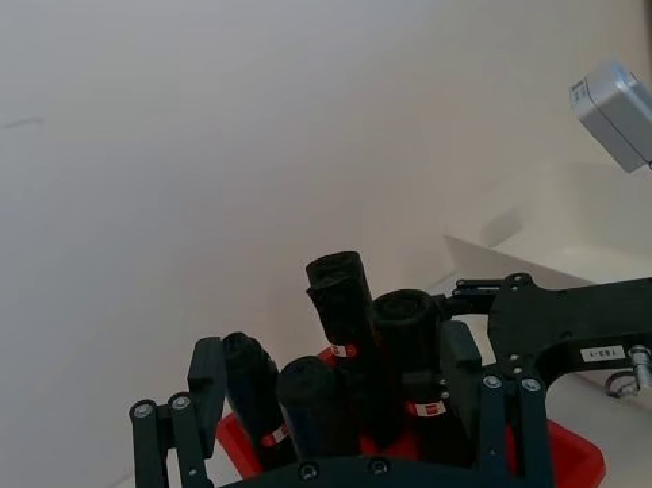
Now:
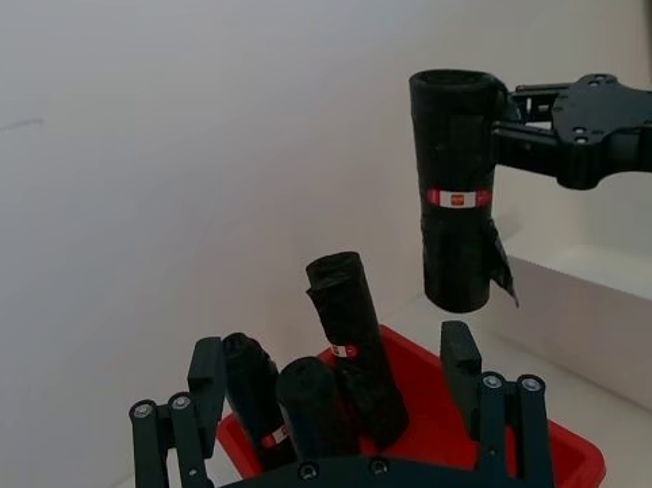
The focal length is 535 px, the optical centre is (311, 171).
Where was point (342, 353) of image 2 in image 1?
[342, 353]
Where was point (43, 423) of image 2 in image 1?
[42, 423]
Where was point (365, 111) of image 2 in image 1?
[365, 110]
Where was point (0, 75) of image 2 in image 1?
out of view
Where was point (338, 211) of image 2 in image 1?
[338, 210]
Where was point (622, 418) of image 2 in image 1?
[623, 417]
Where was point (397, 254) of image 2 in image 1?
[396, 253]
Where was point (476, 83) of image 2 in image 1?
moved
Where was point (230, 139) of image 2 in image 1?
[229, 138]
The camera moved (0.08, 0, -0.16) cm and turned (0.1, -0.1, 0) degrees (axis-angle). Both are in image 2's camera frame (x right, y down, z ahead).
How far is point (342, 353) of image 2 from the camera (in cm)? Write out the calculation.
Same point in image 1: (342, 353)
Lens distortion: small
Corrected for the turn = (342, 353) rotated by (-0.1, 0.1, 0) degrees = (343, 354)
Parallax in x = 343 − 342 = 1 px, too small to triangulate
Depth by eye ≈ 43.6 cm
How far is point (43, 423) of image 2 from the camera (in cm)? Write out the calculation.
Same point in image 1: (42, 423)
Lens distortion: small
Corrected for the turn = (42, 423) rotated by (-0.1, 0.1, 0) degrees = (43, 424)
Parallax in y = 424 − 423 = 1 px, too small to triangulate
Depth by eye ≈ 47.1 cm
